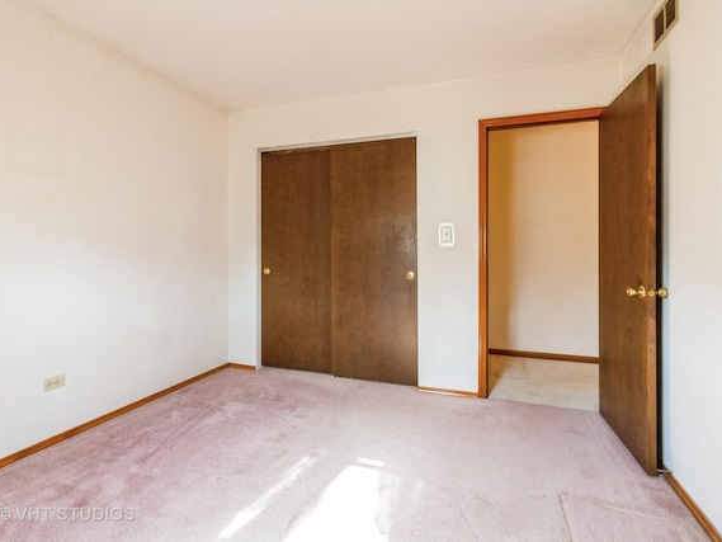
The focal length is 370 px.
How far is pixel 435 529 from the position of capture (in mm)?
1573

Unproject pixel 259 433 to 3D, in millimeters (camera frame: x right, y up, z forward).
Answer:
(-659, -1053, 2428)

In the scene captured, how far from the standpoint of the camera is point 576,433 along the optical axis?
7.99 ft

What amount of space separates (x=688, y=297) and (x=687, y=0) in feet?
4.62

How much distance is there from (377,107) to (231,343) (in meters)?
2.71

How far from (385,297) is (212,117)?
2.38 metres

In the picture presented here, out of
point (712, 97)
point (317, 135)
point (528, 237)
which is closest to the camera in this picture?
point (712, 97)

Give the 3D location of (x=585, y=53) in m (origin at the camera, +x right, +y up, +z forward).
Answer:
(1.60, 1.54, 2.67)

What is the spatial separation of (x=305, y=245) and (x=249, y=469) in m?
2.10

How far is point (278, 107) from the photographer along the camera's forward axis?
3610mm

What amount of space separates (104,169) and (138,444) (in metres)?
1.84

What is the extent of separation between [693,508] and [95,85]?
161 inches

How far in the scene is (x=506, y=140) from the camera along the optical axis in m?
4.26

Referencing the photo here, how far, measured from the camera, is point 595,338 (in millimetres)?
4025

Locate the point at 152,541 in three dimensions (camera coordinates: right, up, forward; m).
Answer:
(-0.84, -1.09, 1.51)

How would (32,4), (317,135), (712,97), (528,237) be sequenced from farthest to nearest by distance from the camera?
(528,237) > (317,135) > (32,4) > (712,97)

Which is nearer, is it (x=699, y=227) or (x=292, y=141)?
(x=699, y=227)

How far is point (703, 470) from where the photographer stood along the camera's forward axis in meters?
1.62

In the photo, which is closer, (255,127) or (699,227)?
(699,227)

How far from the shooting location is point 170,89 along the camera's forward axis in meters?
3.11

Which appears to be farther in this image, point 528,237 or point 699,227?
point 528,237

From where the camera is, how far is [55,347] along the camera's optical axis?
2307 millimetres

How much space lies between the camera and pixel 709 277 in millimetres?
1584
